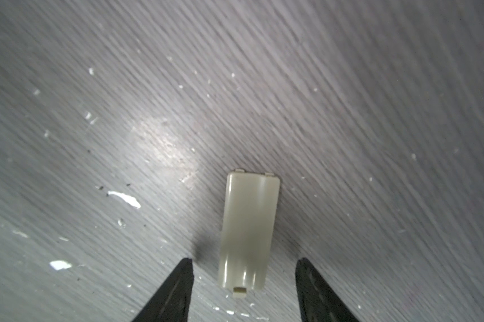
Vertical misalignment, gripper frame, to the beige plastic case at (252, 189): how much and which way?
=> 37 mm up
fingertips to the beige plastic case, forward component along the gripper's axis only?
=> 10 mm
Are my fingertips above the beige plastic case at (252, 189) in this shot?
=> no
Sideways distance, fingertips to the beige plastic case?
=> 5 mm right
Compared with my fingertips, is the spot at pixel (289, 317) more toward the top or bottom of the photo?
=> bottom
